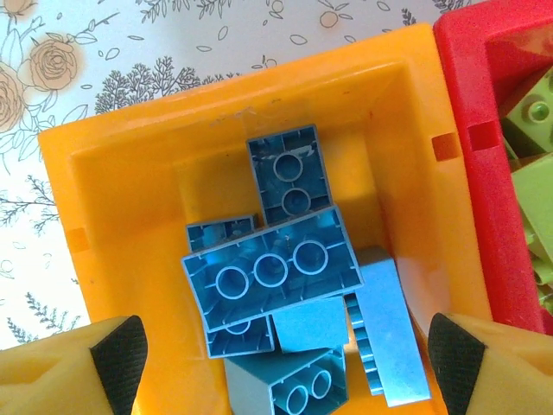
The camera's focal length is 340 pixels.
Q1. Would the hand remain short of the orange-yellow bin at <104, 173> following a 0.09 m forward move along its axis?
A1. no

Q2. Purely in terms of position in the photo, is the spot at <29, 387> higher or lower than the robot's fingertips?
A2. lower

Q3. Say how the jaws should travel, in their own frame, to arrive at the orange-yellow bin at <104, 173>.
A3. left by 0.062 m; up by 0.033 m; forward by 0.038 m

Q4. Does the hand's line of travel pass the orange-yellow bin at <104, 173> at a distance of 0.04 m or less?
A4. no

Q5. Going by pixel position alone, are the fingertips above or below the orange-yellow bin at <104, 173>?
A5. below

